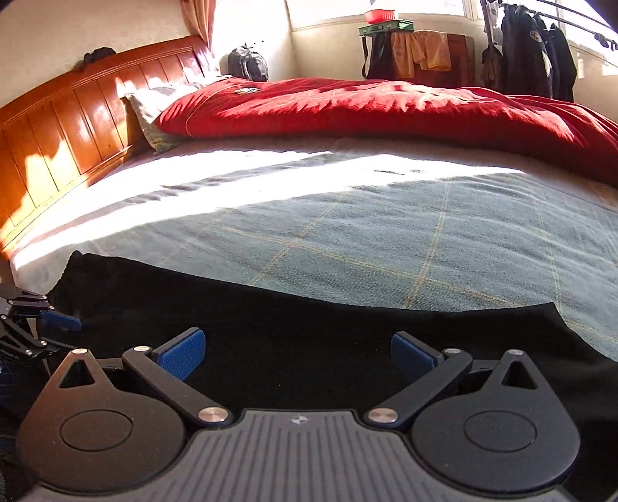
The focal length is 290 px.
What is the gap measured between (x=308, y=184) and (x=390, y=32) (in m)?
1.531

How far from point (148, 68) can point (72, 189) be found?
2.382ft

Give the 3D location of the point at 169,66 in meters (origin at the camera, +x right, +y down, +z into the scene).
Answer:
(-0.699, -1.067, 1.150)

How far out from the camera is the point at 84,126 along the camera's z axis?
0.881 m

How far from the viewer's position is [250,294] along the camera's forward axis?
27.9 centimetres

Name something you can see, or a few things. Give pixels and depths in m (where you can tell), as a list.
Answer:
- red quilt (367, 108): 0.619 m
- wooden headboard (58, 128)
- black garment (309, 309): 0.257 m

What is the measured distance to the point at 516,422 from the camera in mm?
45

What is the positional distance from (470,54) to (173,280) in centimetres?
193.0

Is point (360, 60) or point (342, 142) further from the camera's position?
point (360, 60)

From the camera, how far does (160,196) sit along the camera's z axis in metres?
0.594

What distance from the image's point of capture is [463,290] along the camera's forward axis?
0.820 ft

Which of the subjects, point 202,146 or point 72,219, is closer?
point 72,219

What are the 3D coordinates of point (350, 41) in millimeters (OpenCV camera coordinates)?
(402, -1826, 1784)

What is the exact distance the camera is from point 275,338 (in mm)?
248

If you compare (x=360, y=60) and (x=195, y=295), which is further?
(x=360, y=60)

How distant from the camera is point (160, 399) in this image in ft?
0.211

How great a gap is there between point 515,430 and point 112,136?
1.467m

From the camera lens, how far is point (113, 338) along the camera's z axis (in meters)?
0.279
